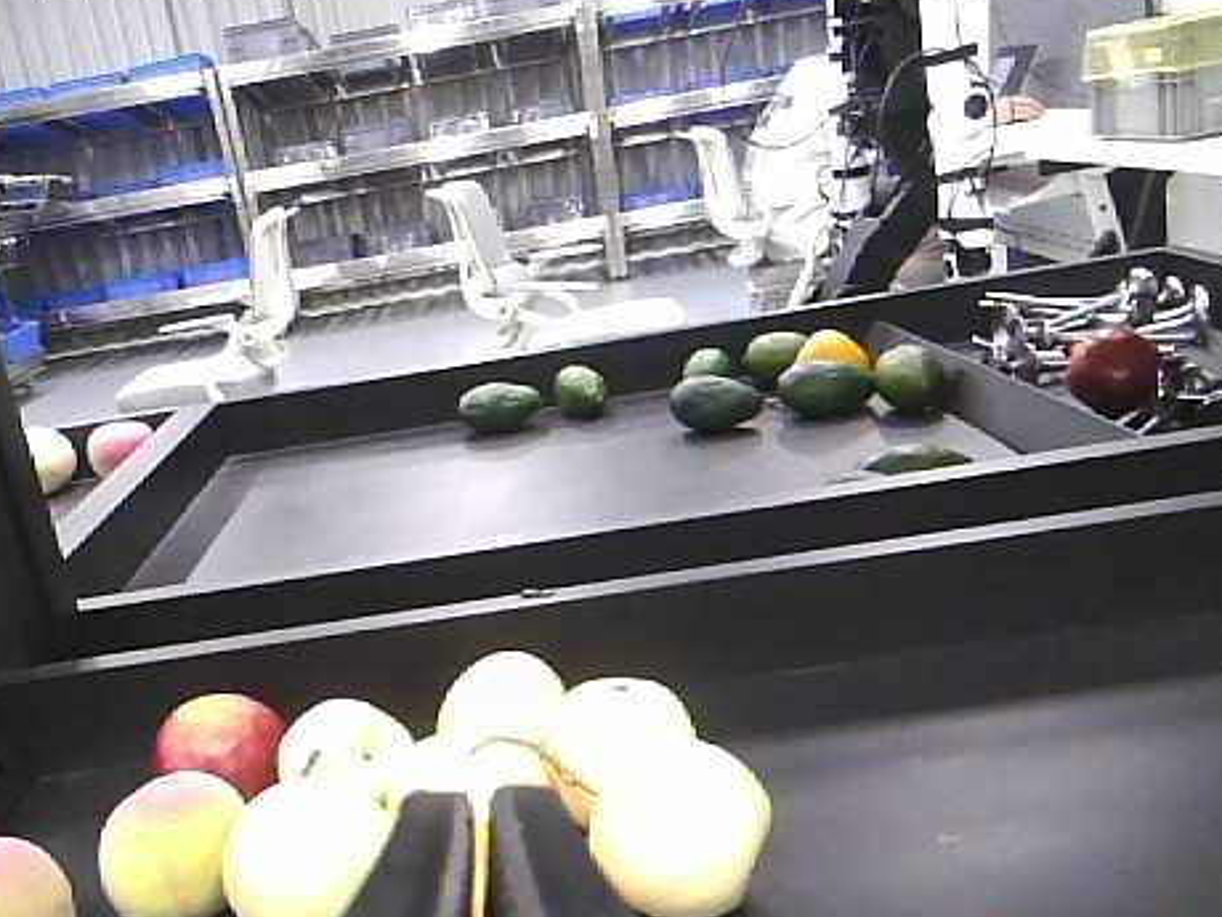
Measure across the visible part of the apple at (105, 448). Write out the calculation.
Actual size: about 8.2 cm
Edge pixels: (87, 465), (136, 420)
Apparent size = sqrt((136 - 87)^2 + (465 - 420)^2) = 67 px
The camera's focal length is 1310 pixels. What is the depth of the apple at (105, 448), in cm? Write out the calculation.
Depth = focal length * actual size / apparent size = 1310 * 8.2 / 67 = 160.3 cm
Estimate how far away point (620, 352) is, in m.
1.599
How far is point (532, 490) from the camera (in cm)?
128.5
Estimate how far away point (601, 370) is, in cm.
160.5
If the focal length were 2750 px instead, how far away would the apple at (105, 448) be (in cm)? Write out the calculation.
Depth = focal length * actual size / apparent size = 2750 * 8.2 / 67 = 336.6 cm
